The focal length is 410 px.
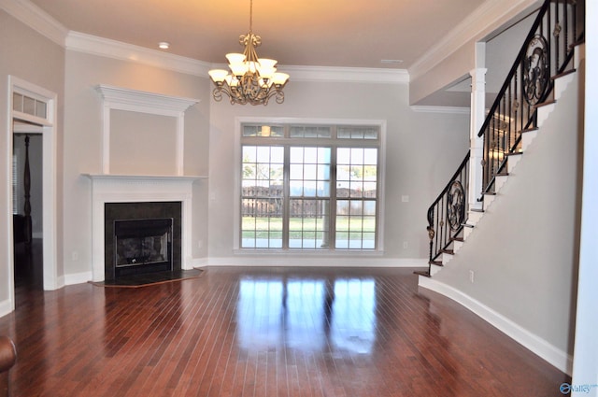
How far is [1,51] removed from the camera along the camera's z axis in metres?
4.22

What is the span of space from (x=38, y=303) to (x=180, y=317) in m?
1.79

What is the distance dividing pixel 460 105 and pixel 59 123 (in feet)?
20.2

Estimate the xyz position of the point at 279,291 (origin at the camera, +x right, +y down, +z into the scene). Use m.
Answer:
(-0.25, 1.24, 5.50)

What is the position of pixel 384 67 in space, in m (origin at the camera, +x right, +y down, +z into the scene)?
(1.45, -2.21, 7.00)

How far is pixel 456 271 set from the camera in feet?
17.0

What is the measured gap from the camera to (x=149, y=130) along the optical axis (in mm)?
6293

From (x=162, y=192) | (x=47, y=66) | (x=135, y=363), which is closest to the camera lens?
(x=135, y=363)

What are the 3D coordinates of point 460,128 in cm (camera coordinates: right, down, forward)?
(289, -126, 743)

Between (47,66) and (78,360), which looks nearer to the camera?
(78,360)

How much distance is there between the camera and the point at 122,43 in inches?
232

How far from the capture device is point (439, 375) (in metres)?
3.17

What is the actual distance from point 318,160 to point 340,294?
2721 mm

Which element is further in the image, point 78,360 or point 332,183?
point 332,183

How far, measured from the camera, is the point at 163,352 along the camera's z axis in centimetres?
349

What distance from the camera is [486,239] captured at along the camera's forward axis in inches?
177

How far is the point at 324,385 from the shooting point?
297 cm

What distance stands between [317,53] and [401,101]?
6.11 feet

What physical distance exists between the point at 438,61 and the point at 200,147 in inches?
155

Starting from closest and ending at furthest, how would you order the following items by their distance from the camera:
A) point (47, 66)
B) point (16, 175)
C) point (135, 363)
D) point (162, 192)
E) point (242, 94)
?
point (135, 363) → point (242, 94) → point (47, 66) → point (162, 192) → point (16, 175)

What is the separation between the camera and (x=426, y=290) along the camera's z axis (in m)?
5.68

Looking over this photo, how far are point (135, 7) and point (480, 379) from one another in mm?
5034

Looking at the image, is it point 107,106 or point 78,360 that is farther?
point 107,106
